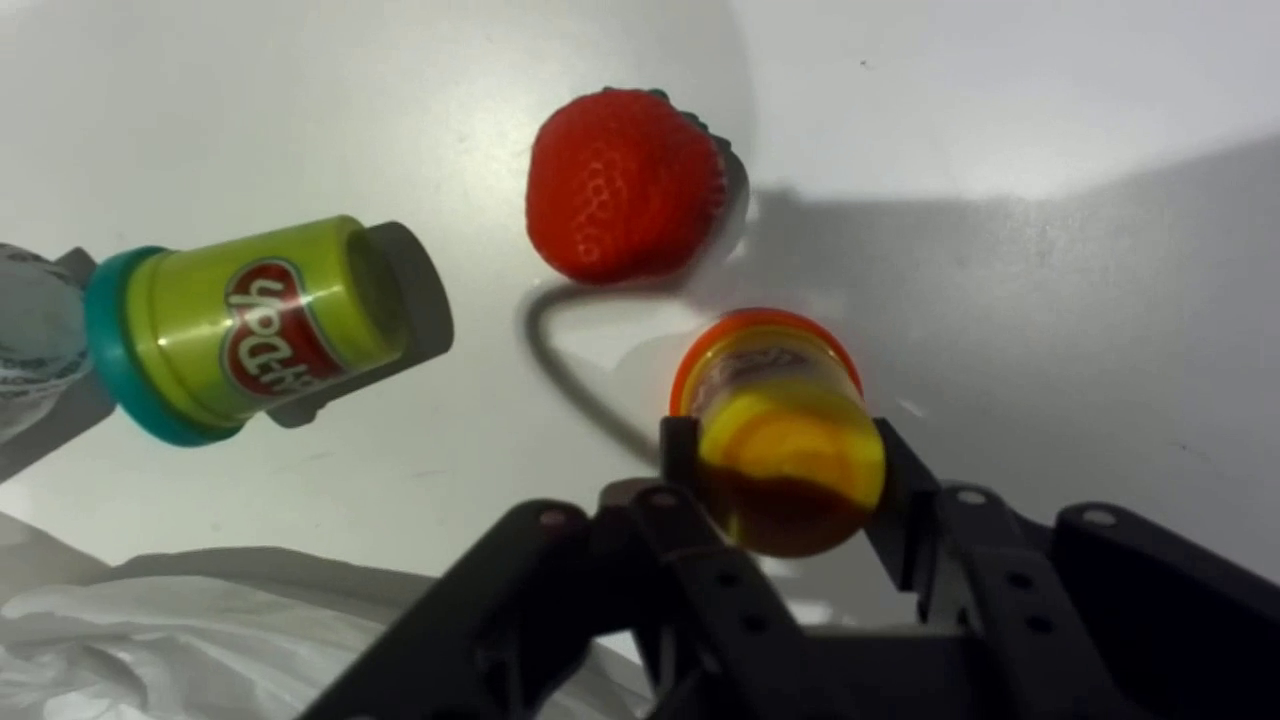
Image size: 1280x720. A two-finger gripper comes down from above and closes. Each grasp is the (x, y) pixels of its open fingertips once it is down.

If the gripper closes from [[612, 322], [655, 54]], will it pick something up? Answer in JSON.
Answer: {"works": true}

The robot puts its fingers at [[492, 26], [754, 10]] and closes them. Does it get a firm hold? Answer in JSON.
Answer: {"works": false, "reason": "misses"}

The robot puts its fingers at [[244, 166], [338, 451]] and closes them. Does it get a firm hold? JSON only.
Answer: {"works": true}

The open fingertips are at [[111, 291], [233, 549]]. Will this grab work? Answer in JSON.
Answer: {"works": false, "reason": "slips"}

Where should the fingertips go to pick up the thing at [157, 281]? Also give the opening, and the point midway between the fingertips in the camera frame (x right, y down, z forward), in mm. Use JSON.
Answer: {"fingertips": [[194, 148], [348, 468]], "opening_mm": 89, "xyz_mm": [-96, -13, 190]}

